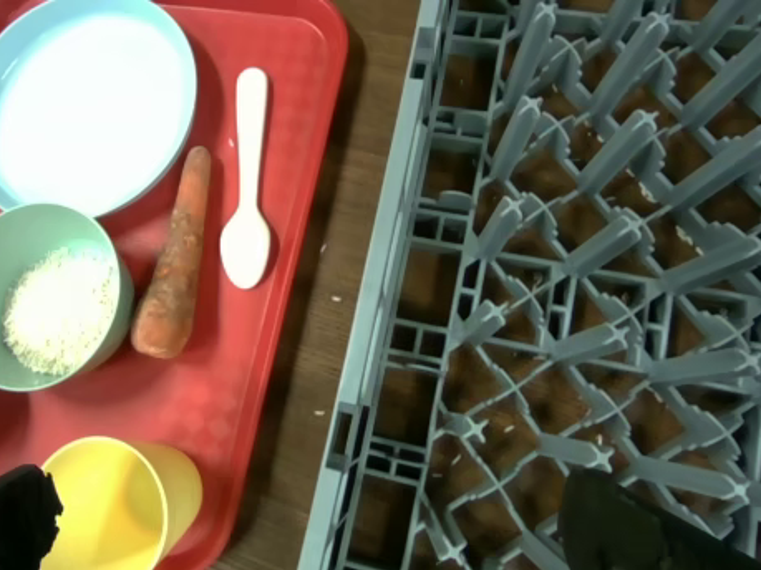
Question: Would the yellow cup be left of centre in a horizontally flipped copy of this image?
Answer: no

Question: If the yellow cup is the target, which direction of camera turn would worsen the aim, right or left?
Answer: right

